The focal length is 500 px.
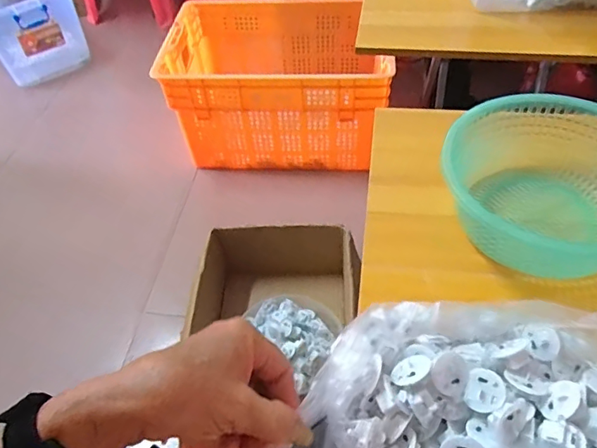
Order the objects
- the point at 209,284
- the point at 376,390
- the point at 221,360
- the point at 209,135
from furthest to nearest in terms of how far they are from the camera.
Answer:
the point at 209,135 > the point at 209,284 > the point at 376,390 > the point at 221,360

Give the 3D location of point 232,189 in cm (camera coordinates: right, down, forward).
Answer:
(-18.7, -9.7, 142.1)

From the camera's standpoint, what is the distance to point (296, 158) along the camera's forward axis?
1.389 metres

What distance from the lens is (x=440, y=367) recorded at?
1.243ft

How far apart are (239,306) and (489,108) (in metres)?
0.743

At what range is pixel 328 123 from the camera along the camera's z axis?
1.284 meters

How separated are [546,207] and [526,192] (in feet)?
0.102

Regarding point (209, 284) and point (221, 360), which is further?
point (209, 284)

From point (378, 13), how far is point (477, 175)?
446 millimetres

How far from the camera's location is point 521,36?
3.197ft

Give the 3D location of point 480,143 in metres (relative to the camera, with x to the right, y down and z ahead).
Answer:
(0.230, -0.101, 0.631)

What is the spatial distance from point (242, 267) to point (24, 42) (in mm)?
1148

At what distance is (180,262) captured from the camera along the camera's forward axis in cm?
133.2

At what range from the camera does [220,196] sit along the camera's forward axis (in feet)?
4.629

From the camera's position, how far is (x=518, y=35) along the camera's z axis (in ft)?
3.191

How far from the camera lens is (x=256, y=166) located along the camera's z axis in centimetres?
142.6

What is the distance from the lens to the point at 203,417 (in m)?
0.272

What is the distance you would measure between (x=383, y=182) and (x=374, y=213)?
0.204 feet

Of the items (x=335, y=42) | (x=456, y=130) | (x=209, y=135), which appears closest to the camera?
(x=456, y=130)

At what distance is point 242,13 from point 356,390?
1.313m

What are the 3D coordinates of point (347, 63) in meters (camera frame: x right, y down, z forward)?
(0.151, -0.493, 1.555)

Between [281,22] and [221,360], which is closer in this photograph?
[221,360]
